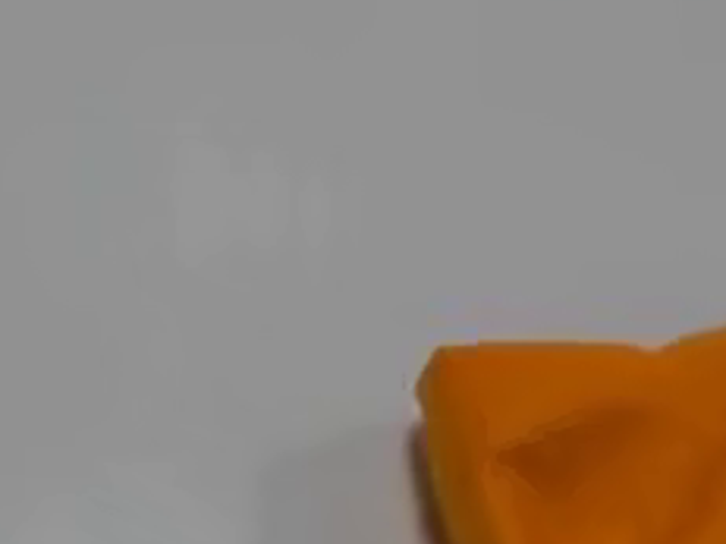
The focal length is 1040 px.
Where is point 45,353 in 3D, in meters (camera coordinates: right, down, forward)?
(-0.079, 0.021, 0.271)

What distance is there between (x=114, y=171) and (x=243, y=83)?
0.060 meters

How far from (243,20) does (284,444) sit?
6.88 inches

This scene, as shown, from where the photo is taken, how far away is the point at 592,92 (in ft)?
1.301

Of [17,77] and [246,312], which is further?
[17,77]

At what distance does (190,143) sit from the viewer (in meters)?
0.332

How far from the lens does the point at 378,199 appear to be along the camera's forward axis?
1.090 feet

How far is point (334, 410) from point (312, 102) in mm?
124

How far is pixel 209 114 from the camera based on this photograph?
343 millimetres

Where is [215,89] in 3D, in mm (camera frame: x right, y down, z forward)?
(-47, -58, 352)

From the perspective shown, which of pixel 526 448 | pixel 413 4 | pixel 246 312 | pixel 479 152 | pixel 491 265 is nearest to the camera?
pixel 526 448

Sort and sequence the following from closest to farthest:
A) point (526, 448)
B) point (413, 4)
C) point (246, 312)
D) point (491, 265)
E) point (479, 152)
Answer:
point (526, 448) < point (246, 312) < point (491, 265) < point (479, 152) < point (413, 4)

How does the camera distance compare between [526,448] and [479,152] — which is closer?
[526,448]

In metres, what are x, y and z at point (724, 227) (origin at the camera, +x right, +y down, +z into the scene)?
(0.129, -0.016, 0.359)

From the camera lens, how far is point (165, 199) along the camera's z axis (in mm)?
314

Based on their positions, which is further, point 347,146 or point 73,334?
point 347,146

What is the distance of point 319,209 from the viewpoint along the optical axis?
324 mm

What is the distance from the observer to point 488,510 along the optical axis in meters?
0.252

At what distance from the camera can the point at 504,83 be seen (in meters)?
0.387

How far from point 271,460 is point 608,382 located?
0.293 feet

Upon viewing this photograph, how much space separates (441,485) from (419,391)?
0.027m

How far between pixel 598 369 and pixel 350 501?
2.90 inches

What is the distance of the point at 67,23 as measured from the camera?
0.358 metres
